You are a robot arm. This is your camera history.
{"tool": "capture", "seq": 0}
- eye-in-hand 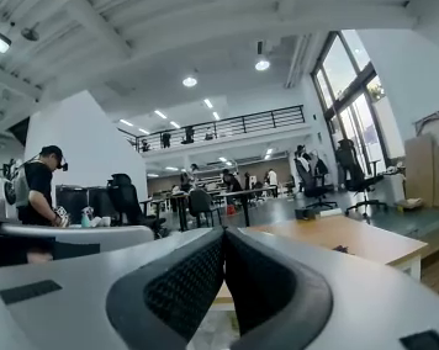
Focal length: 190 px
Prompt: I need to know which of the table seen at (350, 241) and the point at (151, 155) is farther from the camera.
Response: The point at (151, 155)

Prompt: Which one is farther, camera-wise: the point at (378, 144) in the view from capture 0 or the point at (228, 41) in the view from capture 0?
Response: The point at (378, 144) in the view from capture 0

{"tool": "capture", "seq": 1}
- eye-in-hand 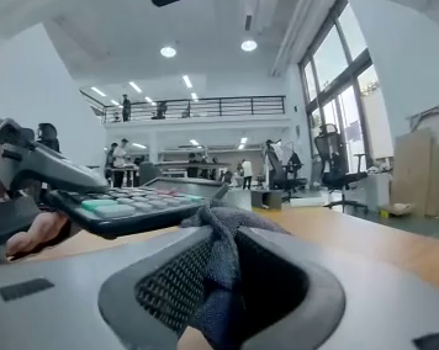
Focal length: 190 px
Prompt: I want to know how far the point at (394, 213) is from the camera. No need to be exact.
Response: 163cm

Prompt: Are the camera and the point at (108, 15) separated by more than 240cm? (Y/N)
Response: Y

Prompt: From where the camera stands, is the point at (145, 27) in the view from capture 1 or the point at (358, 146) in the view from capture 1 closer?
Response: The point at (358, 146) in the view from capture 1

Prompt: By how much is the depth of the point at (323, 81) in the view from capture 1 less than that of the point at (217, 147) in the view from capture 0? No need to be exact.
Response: 201cm

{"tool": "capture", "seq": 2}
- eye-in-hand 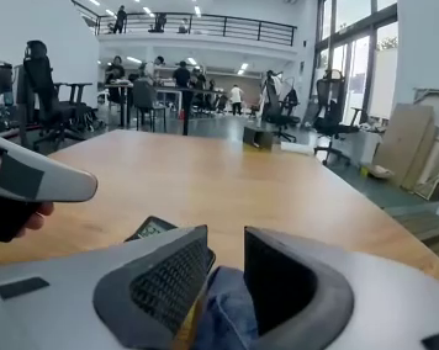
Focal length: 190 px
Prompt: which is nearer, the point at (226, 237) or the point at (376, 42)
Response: The point at (226, 237)

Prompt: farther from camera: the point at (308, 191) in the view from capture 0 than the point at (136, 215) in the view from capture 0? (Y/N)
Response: Y

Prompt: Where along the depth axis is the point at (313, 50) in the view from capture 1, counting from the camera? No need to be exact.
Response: 438cm

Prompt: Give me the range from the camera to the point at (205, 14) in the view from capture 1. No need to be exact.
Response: 414cm

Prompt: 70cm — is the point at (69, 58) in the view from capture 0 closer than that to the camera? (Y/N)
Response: N

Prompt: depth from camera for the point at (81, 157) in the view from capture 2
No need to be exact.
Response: 54cm

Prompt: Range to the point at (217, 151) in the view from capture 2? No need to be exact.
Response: 74cm

